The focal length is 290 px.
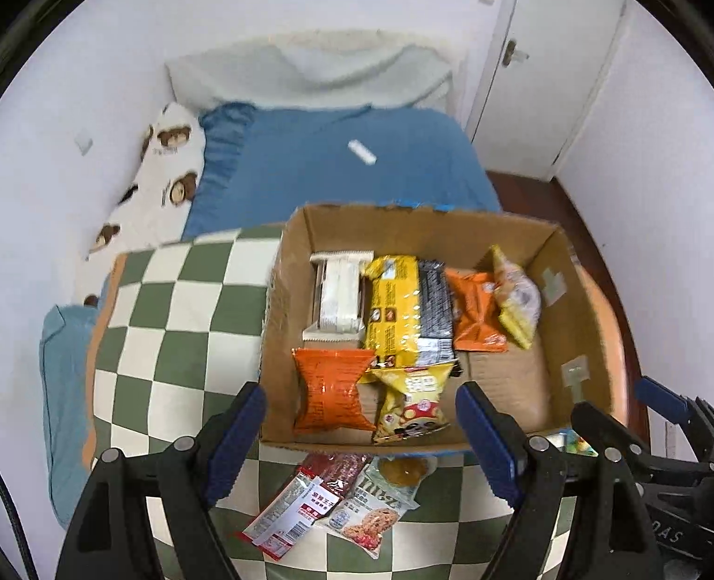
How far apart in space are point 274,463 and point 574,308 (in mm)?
426

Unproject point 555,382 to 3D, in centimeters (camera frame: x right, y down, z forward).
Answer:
(27.2, 12.3, 31.0)

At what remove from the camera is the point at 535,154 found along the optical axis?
1.748 meters

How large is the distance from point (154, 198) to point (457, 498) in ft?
4.486

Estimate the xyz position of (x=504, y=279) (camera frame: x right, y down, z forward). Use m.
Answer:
(0.201, -0.016, 0.355)

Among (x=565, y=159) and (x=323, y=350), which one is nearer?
(x=323, y=350)

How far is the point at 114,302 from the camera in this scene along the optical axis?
1.248 ft

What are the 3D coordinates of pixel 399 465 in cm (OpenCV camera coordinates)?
(5.0, 20.9, 29.5)

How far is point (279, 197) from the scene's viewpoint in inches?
40.75

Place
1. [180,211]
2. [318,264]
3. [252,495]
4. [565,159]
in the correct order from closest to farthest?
1. [252,495]
2. [318,264]
3. [180,211]
4. [565,159]

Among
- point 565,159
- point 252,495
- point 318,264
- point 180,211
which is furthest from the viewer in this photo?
point 565,159

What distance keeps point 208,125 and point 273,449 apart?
1.577m

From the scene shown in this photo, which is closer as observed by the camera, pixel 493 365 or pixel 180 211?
pixel 493 365

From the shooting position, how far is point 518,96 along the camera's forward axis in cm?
135.6

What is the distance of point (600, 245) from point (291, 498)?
91.30 inches

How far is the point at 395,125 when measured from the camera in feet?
4.179

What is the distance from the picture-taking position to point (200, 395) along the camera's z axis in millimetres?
319

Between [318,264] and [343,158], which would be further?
[343,158]

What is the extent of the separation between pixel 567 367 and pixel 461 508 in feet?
0.763

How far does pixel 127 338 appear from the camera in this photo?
0.346 meters

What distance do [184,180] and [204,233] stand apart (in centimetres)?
32.7

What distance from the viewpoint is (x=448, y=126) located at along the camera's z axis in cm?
129.5

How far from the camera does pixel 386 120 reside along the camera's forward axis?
4.251 feet
